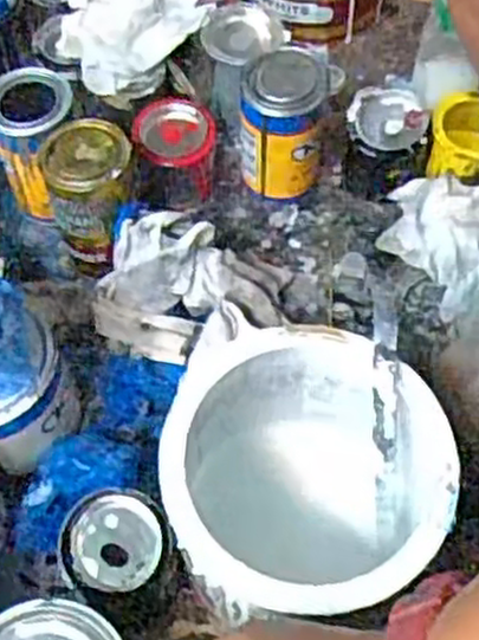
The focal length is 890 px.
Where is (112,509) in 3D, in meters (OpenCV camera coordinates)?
(-0.086, 0.127, 0.600)

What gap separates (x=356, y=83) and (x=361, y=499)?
43.7 cm

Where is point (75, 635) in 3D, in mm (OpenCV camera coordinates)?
(-98, 187, 532)

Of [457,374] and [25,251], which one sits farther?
[25,251]

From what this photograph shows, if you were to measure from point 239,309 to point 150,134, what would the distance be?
0.186m

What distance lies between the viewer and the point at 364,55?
917mm

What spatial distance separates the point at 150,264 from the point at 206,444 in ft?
0.483

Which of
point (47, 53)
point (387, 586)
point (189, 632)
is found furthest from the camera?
point (47, 53)

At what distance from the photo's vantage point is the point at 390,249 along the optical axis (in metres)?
0.799

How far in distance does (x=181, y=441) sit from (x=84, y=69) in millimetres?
412

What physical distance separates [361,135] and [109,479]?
36.6 cm

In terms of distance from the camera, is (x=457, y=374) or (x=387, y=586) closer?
(x=387, y=586)

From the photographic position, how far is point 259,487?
2.165 ft

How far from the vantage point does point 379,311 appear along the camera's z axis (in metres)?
0.512

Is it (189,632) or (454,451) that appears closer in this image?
(454,451)

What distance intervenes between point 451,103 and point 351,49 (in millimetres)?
164

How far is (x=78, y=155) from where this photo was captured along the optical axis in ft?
2.276

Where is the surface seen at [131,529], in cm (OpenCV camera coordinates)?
(-7.2, 14.0, 59.7)

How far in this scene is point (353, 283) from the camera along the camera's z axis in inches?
30.98

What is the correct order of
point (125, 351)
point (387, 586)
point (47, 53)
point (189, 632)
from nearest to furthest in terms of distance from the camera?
point (387, 586) → point (189, 632) → point (125, 351) → point (47, 53)

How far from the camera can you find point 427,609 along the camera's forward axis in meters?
0.384

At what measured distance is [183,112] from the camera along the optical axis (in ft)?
2.564

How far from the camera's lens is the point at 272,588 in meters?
0.476
